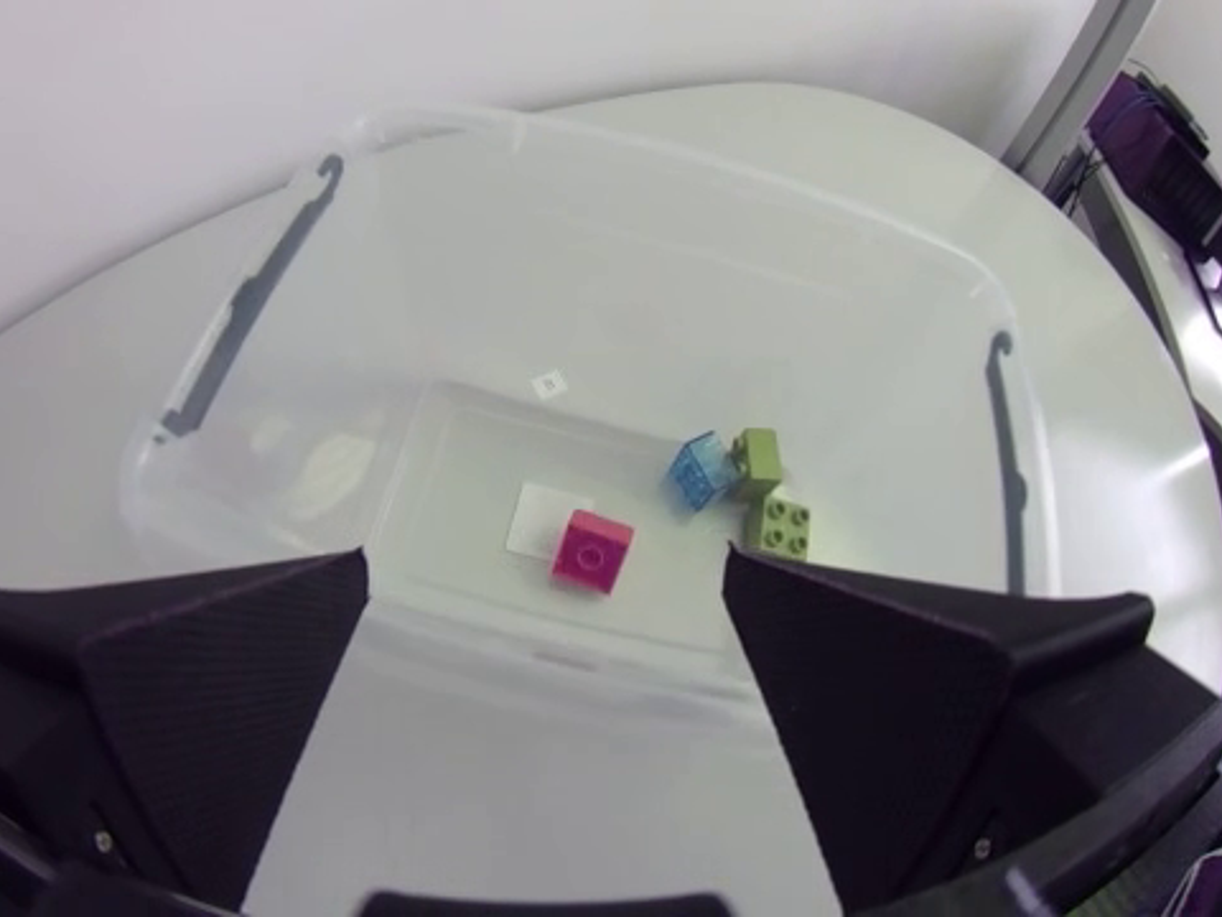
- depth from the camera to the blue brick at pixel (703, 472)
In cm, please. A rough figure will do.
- About 29 centimeters.
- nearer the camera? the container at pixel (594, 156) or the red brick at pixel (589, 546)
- The container.
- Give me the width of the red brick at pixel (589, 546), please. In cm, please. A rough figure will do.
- About 3 centimeters.
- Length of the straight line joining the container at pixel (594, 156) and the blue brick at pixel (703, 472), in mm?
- About 170 millimeters.
